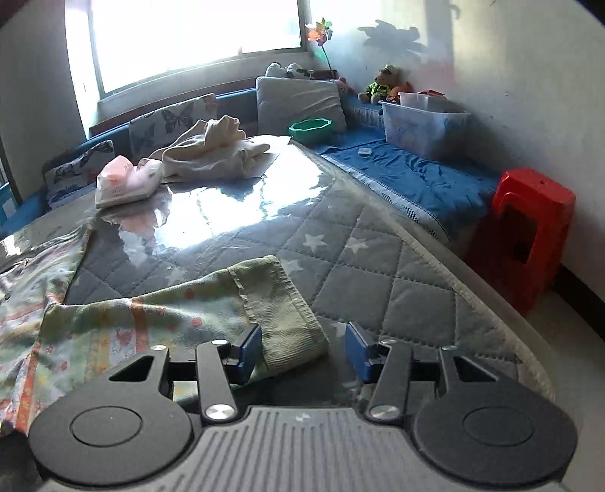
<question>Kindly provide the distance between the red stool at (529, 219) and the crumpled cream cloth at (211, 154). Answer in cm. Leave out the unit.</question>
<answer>103.1</answer>
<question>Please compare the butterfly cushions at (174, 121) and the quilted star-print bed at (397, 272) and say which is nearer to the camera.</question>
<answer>quilted star-print bed</answer>
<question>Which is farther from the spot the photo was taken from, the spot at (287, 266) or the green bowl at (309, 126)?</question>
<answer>green bowl at (309, 126)</answer>
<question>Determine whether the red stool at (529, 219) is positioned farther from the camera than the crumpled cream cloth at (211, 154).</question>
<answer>Yes</answer>
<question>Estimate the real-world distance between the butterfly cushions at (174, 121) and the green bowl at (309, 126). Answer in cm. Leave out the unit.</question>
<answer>88.9</answer>
